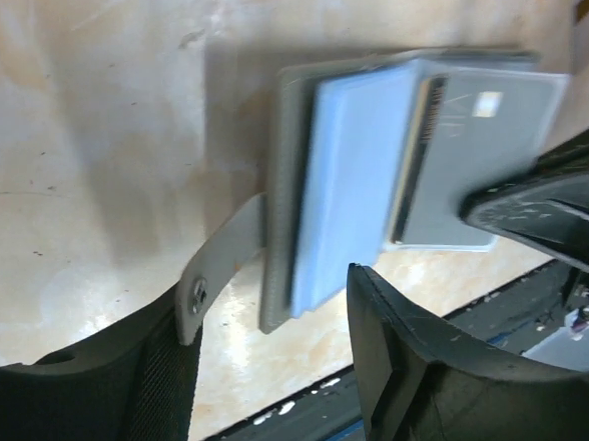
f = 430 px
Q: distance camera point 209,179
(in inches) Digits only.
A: 6.2
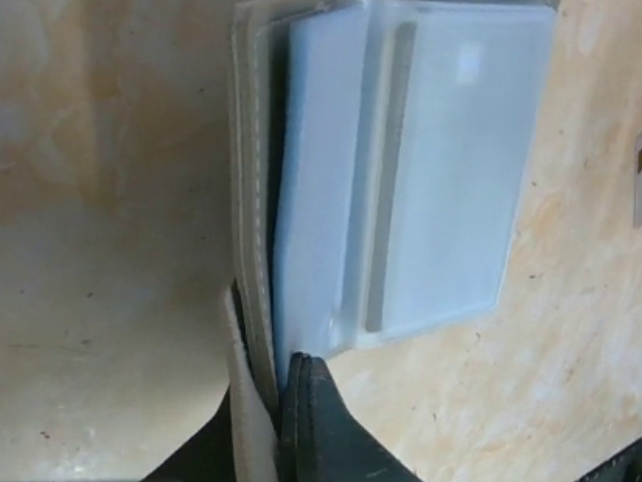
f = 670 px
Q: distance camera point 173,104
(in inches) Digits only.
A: 5.6
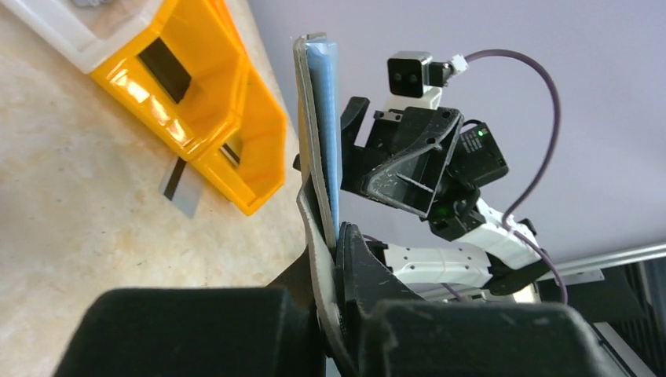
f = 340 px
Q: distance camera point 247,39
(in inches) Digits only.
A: 27.5
